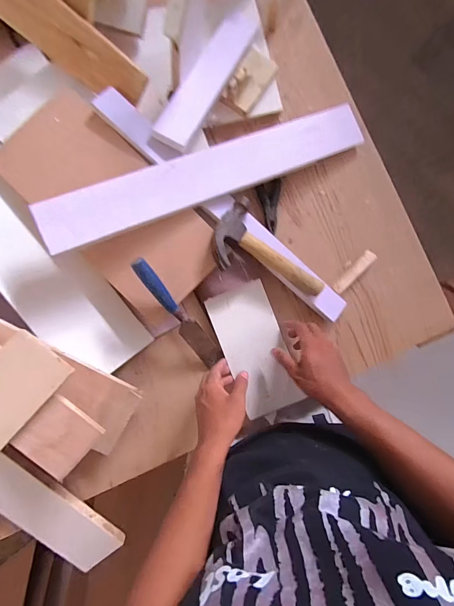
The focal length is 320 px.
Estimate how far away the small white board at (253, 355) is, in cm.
59.2
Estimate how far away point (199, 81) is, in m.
0.57
